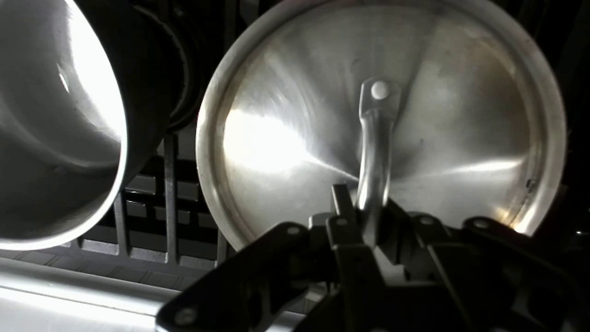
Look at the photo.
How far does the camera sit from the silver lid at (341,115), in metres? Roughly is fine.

0.17 metres.

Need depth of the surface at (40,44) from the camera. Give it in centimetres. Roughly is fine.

27 centimetres.

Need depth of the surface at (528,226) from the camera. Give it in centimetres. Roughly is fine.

18 centimetres.

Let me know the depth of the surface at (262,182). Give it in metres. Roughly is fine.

0.20 metres.

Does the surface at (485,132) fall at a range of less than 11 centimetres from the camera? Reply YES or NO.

NO.

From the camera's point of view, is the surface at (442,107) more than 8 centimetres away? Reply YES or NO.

YES.

